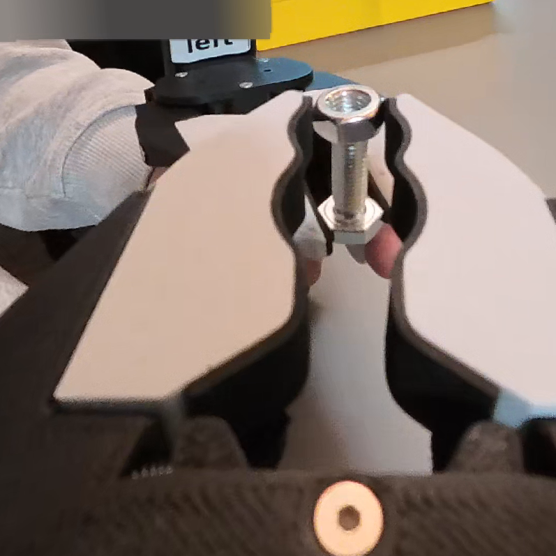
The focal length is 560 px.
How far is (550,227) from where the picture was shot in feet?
0.284

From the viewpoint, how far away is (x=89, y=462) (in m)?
0.068

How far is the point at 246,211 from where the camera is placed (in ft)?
0.306

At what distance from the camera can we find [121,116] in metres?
0.334

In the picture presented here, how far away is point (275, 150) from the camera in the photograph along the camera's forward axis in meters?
0.105

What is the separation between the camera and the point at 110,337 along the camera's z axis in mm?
79

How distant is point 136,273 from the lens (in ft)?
0.282
